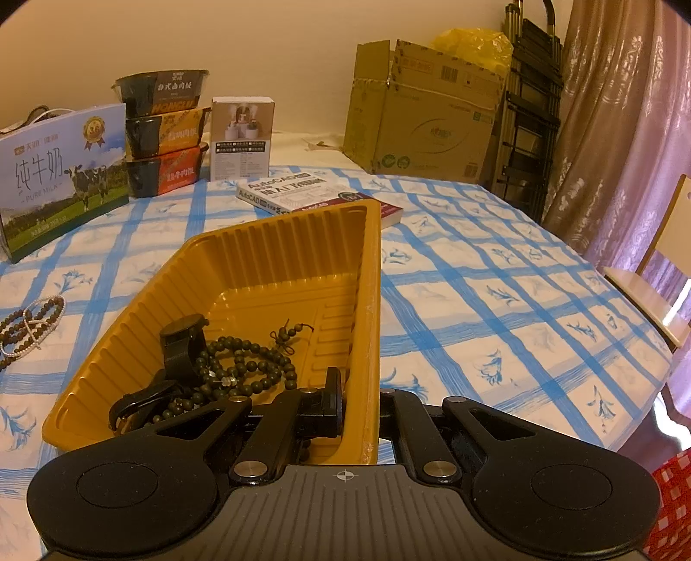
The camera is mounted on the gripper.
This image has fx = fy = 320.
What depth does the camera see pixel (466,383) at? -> 28.5 centimeters.
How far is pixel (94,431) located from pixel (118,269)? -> 27.2 centimeters.
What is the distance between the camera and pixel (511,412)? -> 26.0 centimeters.
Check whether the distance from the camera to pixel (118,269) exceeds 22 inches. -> No.
